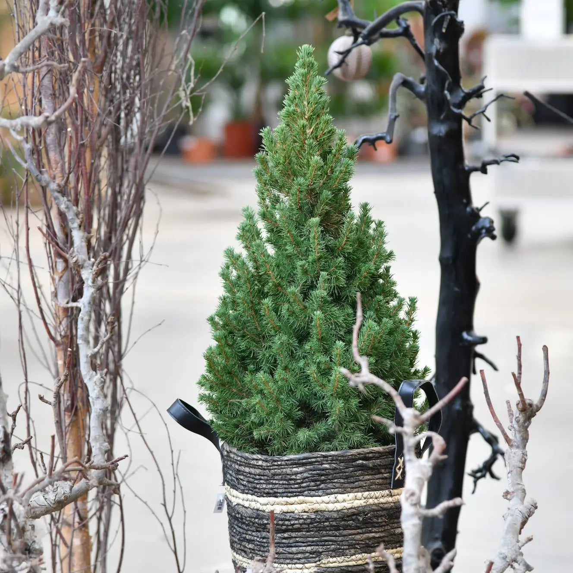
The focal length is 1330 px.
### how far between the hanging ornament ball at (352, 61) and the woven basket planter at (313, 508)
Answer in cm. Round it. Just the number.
101

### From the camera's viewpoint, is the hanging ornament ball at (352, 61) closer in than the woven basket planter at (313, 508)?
no

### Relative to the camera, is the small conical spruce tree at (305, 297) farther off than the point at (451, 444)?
no

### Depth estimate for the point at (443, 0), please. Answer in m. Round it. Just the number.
2.00

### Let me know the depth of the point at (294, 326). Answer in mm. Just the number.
1685

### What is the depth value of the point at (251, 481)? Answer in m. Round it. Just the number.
1.67

